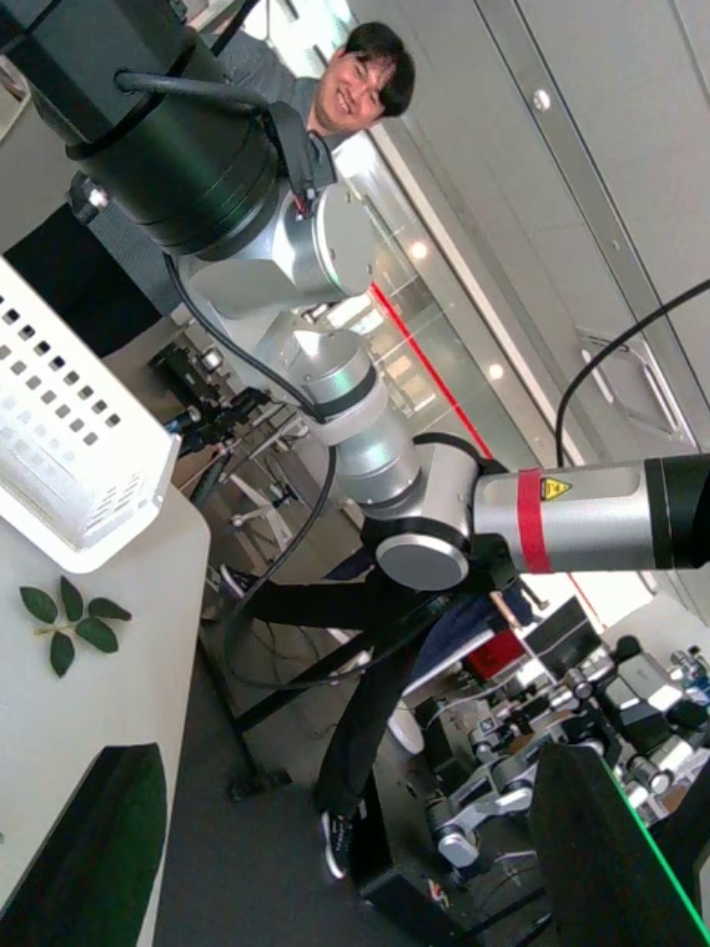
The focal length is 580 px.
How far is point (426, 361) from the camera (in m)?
5.342
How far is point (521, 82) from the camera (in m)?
3.062
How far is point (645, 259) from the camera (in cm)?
307.5
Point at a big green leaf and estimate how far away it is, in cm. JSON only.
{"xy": [62, 648], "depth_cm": 53.8}
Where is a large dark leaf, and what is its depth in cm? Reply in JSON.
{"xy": [37, 602], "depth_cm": 54.0}
